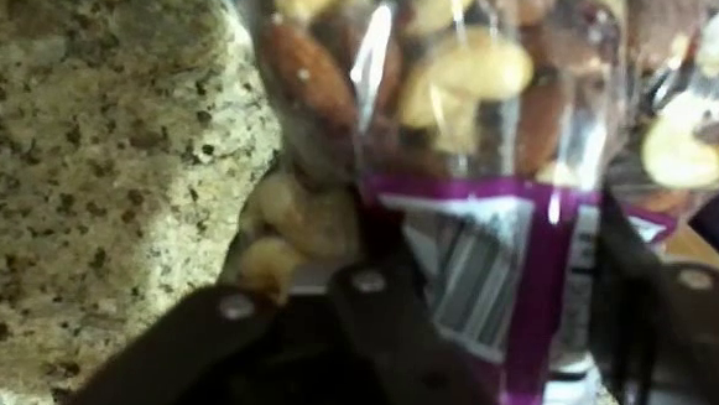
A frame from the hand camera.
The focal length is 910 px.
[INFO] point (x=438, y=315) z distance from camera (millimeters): 146
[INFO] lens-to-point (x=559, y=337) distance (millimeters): 152
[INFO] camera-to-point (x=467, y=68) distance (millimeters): 135
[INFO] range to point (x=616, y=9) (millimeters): 141
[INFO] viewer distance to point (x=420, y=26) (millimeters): 135
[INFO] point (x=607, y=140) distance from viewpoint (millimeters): 142
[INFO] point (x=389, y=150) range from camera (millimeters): 139
